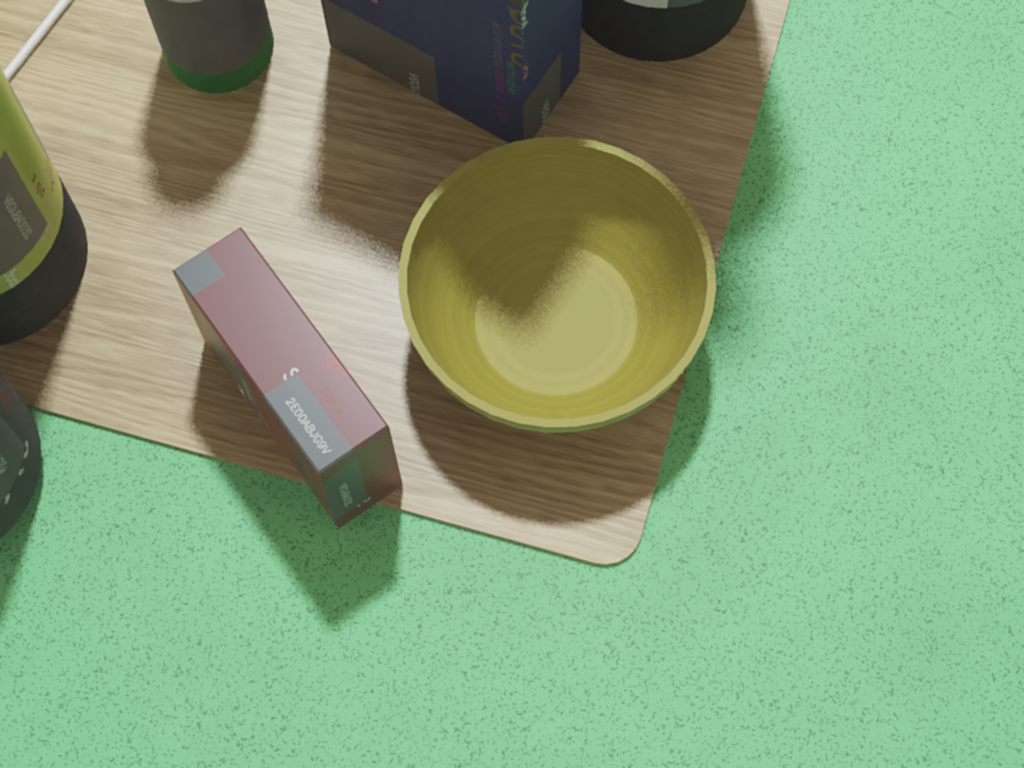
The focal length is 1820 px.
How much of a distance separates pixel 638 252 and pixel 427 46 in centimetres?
11.2

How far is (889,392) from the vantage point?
68.5cm

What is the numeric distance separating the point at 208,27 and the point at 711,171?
20.2 cm

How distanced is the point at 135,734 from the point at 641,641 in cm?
18.3

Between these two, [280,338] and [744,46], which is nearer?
[280,338]

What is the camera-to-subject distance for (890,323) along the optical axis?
695 millimetres

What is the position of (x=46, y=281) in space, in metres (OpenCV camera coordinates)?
(-0.173, -0.038, 0.675)

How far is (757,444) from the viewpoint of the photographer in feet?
2.23

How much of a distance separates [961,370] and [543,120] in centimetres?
18.9

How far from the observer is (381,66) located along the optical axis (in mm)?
727

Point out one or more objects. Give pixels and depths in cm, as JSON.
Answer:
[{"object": "bowl", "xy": [557, 284], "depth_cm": 69.6}]

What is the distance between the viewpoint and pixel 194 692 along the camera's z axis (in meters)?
0.65

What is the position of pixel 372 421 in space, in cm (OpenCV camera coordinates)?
(-4.7, 1.3, 61.1)

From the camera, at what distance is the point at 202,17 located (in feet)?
2.23

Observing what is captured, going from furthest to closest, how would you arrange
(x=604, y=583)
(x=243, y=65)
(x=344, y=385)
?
(x=243, y=65) > (x=604, y=583) > (x=344, y=385)

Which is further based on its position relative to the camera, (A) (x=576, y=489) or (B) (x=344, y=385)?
(A) (x=576, y=489)

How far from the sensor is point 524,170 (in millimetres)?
685

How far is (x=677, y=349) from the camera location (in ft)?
2.18
